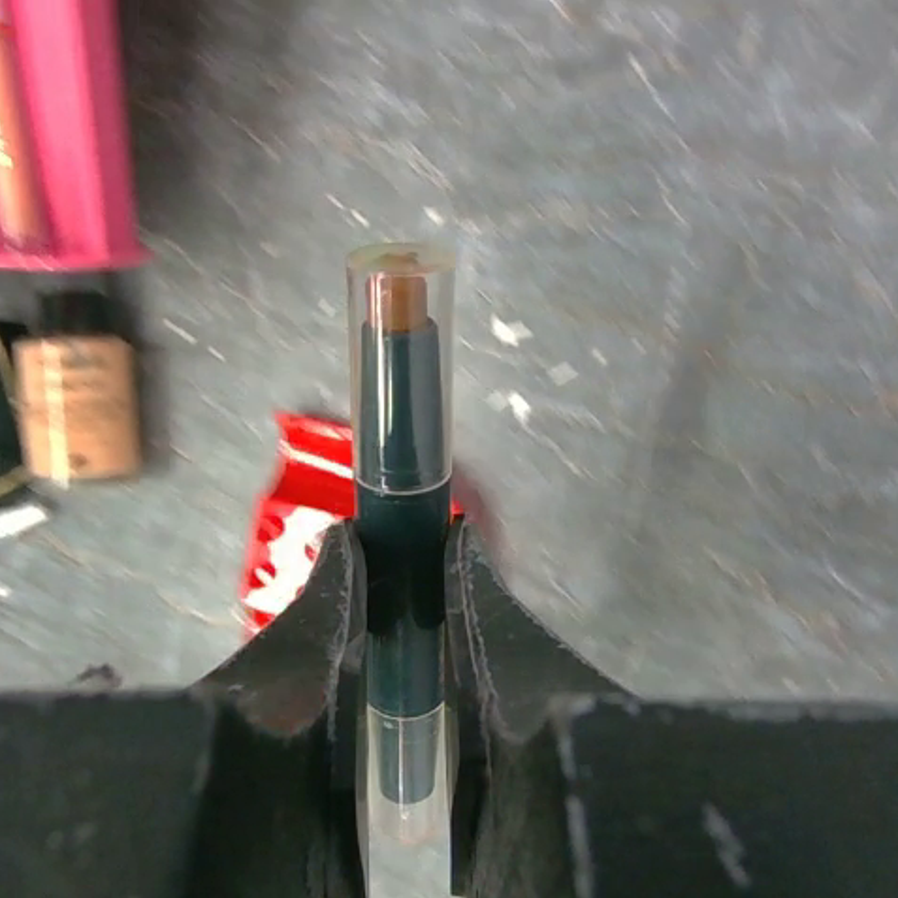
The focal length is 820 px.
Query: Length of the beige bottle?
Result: Looks like 65 mm.
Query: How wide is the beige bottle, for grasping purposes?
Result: Just about 38 mm.
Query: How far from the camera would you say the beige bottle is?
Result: Estimated at 274 mm.
